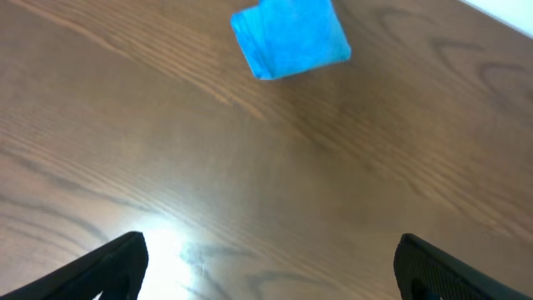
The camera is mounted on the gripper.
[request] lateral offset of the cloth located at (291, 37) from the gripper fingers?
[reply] To line the gripper up with the cloth located at (291, 37), it needs to move 1.3 inches to the right.
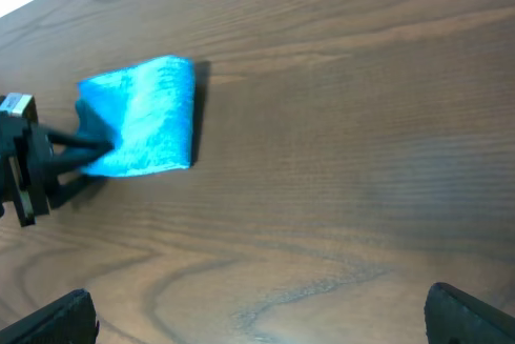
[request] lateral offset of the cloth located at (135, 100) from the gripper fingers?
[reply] To line the gripper up with the cloth located at (135, 100), it needs to move 4.8 inches to the left.
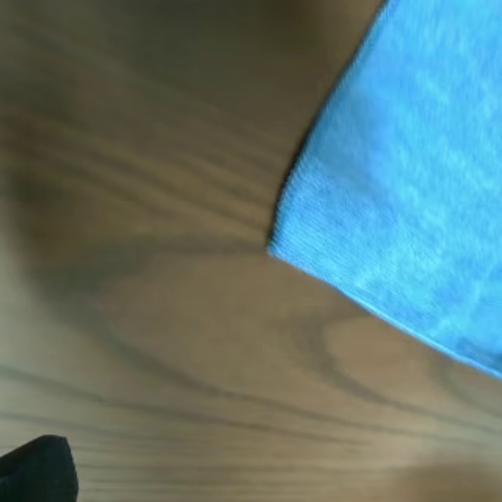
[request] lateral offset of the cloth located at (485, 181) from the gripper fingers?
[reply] To line the gripper up with the cloth located at (485, 181), it needs to move 4.1 inches to the right.
